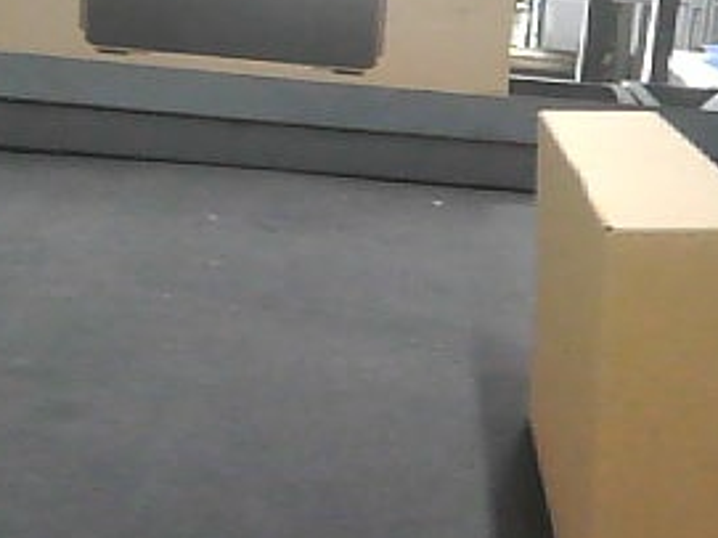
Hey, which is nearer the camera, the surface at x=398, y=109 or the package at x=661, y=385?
the package at x=661, y=385
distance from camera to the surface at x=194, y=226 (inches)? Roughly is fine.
36 inches
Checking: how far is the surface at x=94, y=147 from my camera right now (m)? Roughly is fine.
1.07 metres
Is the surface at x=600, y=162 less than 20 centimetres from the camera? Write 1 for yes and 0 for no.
0
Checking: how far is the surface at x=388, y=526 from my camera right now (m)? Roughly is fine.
0.50 metres
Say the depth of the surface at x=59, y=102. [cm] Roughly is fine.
105 centimetres
